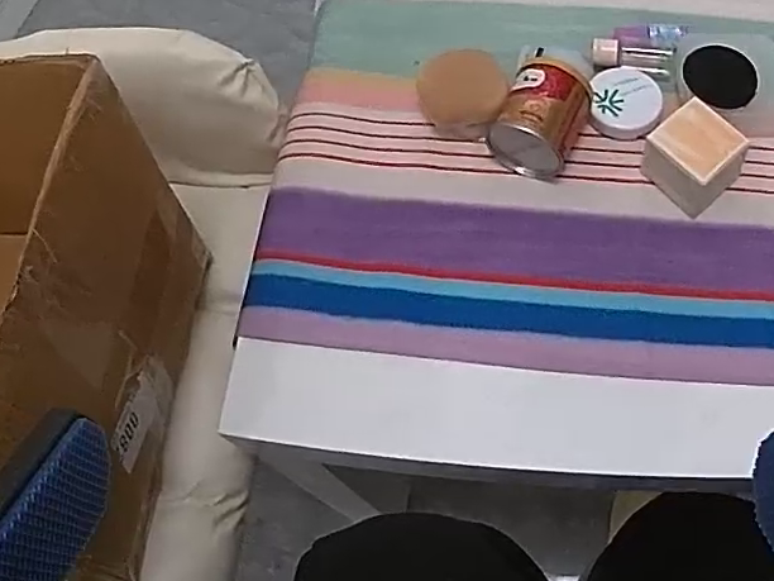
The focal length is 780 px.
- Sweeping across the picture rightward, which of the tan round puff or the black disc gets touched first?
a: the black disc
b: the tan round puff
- b
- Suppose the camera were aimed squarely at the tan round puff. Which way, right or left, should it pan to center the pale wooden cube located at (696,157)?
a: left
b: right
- b
